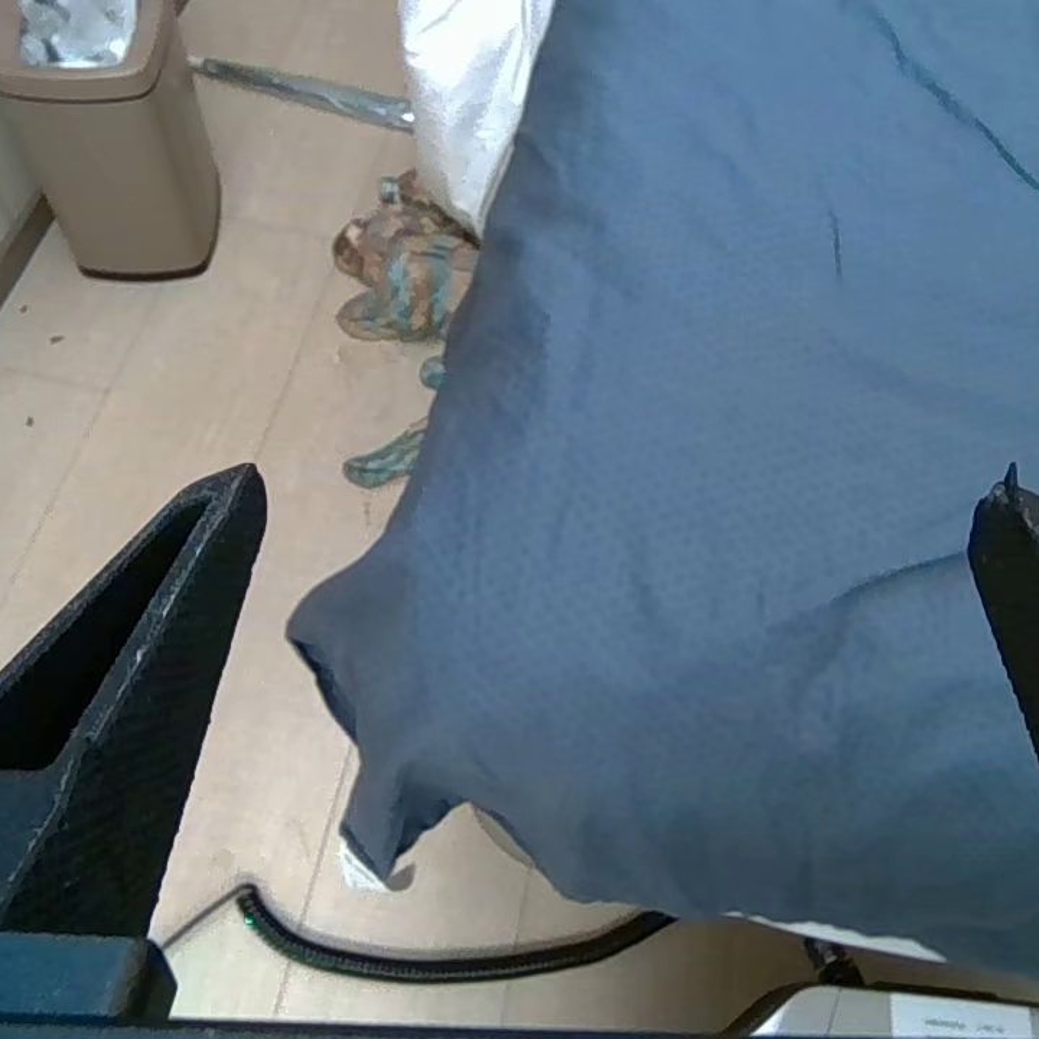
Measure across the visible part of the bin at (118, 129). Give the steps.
Real size: about 19.8 cm
Edge pixels: (27, 153), (199, 109)
Size in the image = sqrt((199 - 27)^2 + (153 - 109)^2) = 178 px
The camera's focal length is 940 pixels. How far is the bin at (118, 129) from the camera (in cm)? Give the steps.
Distance = focal length * real size / size in the image = 940 * 19.8 / 178 = 104.6 cm
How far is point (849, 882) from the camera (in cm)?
40.3
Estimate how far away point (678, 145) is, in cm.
49.6
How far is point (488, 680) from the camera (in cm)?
38.2
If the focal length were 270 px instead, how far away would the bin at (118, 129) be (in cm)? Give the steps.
Distance = focal length * real size / size in the image = 270 * 19.8 / 178 = 30.0 cm
